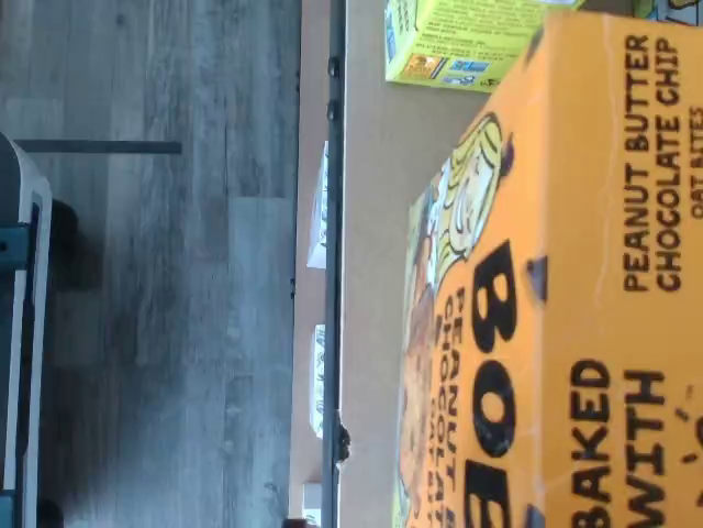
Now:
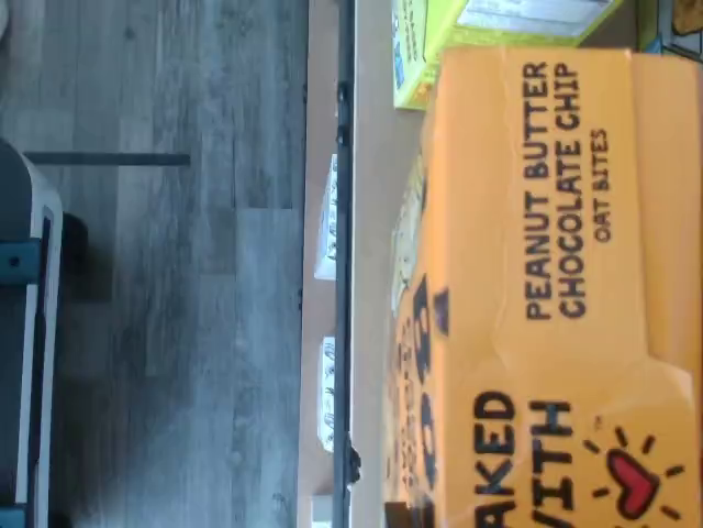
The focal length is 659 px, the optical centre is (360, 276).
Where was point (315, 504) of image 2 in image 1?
[307, 491]
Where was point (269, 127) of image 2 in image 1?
[262, 114]
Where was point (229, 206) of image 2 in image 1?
[221, 194]
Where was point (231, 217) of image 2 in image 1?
[223, 205]
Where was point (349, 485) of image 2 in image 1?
[338, 463]
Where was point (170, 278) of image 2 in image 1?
[162, 267]
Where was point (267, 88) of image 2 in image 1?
[259, 76]
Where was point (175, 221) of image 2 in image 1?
[166, 209]
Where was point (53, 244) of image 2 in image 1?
[41, 230]
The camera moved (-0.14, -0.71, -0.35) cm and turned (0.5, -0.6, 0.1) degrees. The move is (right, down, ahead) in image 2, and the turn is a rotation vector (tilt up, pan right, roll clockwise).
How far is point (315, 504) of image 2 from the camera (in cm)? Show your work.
Match in image 1: (307, 491)
Lens distortion: small
Corrected for the turn = (307, 491) rotated by (-0.5, 0.6, -0.1) degrees = (314, 497)
Shift in y = 497 - 504 = -7 px, too small to triangulate
Estimated depth ~ 79.7 cm
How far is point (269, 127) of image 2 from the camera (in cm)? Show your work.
Match in image 1: (262, 114)
Lens distortion: small
Corrected for the turn = (262, 114) rotated by (-0.5, 0.6, -0.1) degrees = (269, 120)
Shift in y = 120 - 127 = -7 px, too small to triangulate
Estimated depth ~ 101.8 cm
